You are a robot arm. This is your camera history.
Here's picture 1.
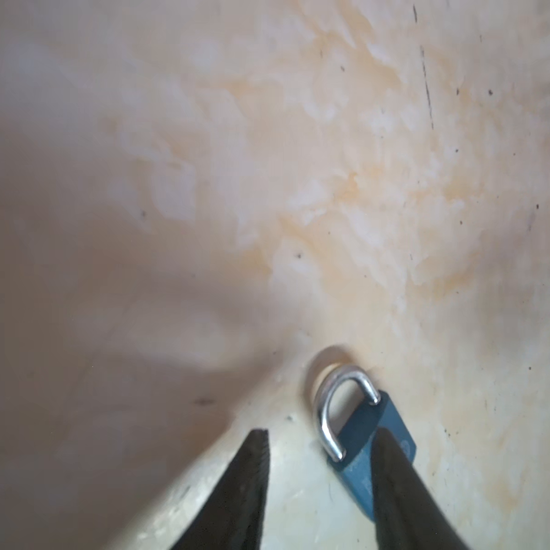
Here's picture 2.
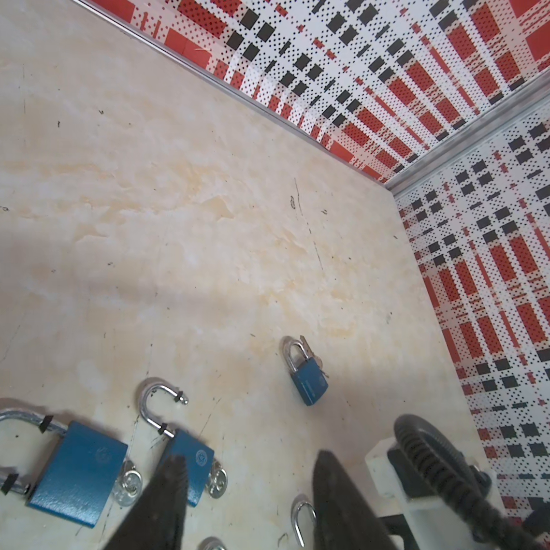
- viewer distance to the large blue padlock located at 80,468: 19.1 cm
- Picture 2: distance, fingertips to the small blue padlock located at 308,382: 25.8 cm
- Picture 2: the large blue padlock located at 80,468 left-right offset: left: 9.8 cm
